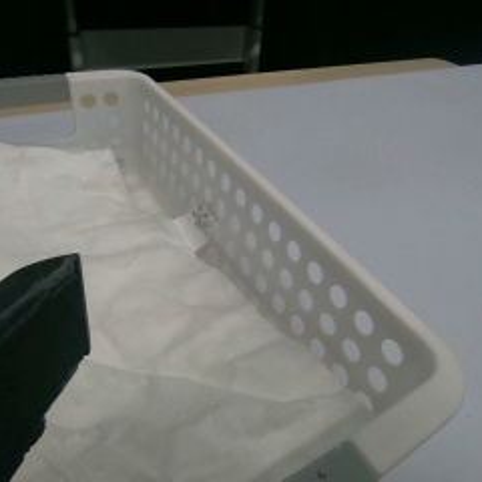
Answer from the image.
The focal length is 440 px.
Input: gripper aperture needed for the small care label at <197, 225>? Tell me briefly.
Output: Maybe 0.019 m.
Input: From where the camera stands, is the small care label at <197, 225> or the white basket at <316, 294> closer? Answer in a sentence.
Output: That would be the white basket.
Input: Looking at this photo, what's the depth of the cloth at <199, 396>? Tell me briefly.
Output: Approximately 0.166 m.
